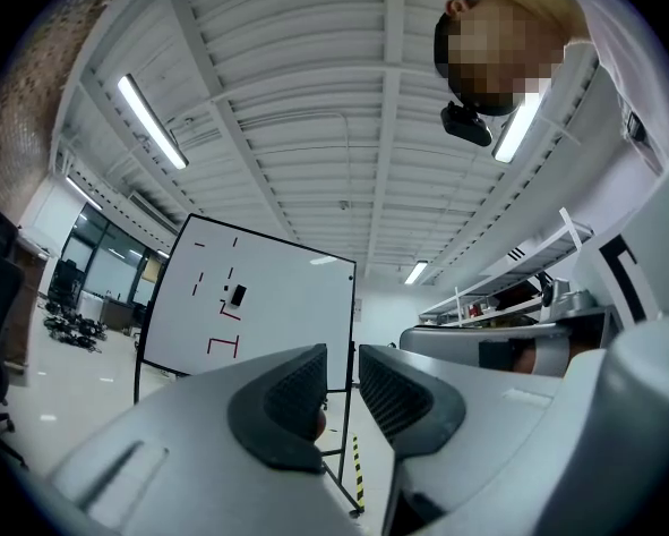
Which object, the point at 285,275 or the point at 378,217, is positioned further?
the point at 378,217

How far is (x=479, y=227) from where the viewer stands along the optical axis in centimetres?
216.9

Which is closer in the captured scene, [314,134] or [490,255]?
[314,134]

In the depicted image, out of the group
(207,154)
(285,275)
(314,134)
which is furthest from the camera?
(207,154)

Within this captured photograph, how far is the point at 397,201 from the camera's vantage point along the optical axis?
7.326 feet

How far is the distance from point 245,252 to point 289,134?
4.676 ft

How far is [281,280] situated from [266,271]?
10.5 centimetres

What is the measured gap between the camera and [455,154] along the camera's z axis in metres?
1.394

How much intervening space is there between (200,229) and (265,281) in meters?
0.531

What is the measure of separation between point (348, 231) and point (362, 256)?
1061 mm

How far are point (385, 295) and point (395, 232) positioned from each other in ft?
6.683

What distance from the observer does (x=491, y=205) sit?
1759 mm

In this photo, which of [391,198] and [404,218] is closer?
[391,198]

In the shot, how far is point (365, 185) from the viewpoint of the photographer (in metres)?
2.066

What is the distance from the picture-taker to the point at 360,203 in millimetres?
2398

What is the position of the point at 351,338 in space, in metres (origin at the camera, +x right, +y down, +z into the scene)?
(0.111, 0.471, 1.093)

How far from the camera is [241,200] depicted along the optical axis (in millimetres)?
2548

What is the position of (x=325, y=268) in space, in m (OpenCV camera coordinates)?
(-0.063, 0.000, 1.184)

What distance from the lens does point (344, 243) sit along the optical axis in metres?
3.517

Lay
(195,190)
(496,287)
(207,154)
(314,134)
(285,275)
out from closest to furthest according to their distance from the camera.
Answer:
(285,275) < (314,134) < (207,154) < (496,287) < (195,190)

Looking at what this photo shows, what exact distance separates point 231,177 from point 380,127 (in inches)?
81.74

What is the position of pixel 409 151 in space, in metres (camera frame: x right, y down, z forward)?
(0.789, -1.250, 1.512)

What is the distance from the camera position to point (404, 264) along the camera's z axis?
153.75 inches
